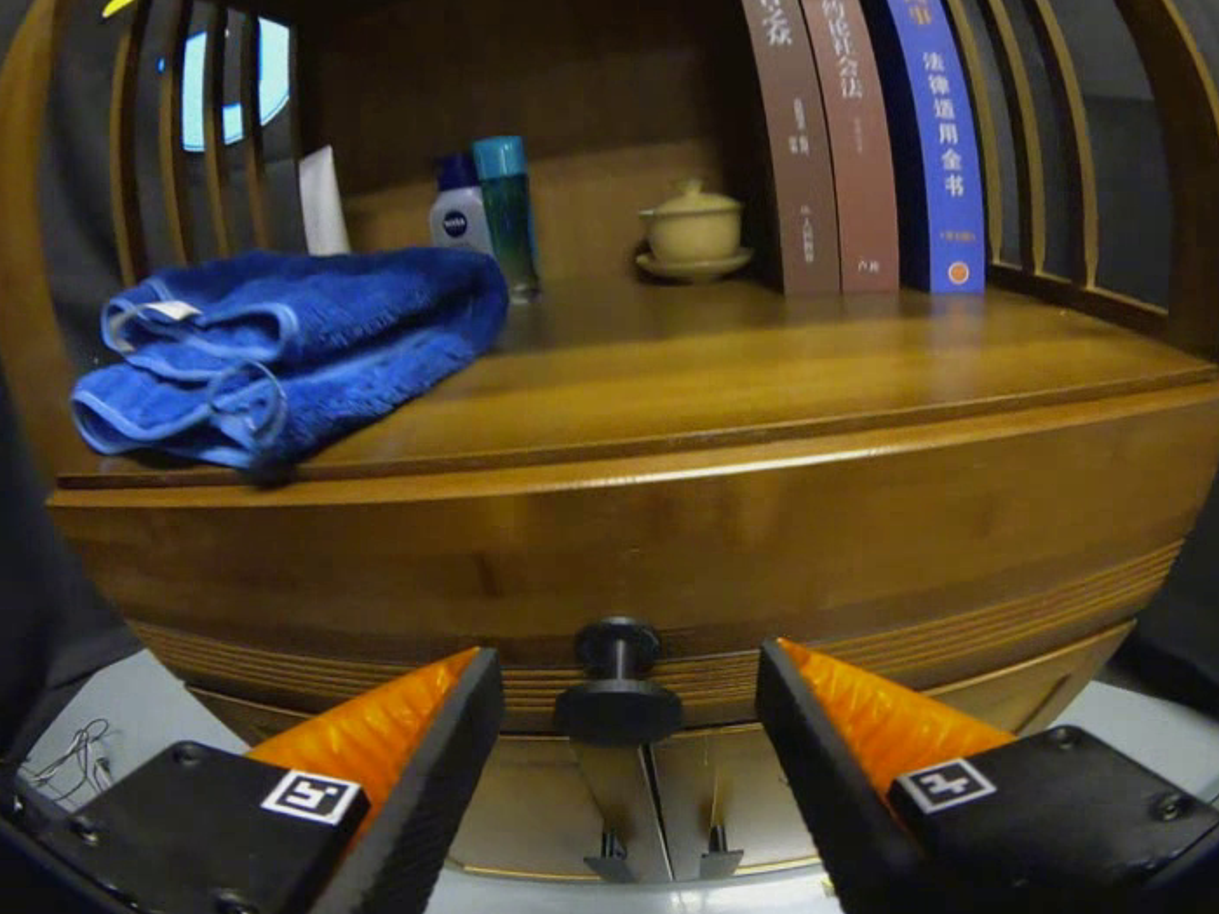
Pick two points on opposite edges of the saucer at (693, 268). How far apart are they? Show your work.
Actual span ≈ 7.4 cm
Edges: (640, 266), (744, 264)
Span in pixels = √((744 − 640)² + (266 − 264)²) = 104 px
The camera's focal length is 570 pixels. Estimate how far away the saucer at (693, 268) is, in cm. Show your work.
Depth = focal length × actual span / span in pixels = 570 × 7.4 / 104 = 40.6 cm
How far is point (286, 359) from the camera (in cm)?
17.7
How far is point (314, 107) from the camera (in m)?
0.394
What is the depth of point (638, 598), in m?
0.157
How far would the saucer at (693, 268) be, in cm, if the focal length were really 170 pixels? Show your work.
Depth = focal length × actual span / span in pixels = 170 × 7.4 / 104 = 12.1 cm
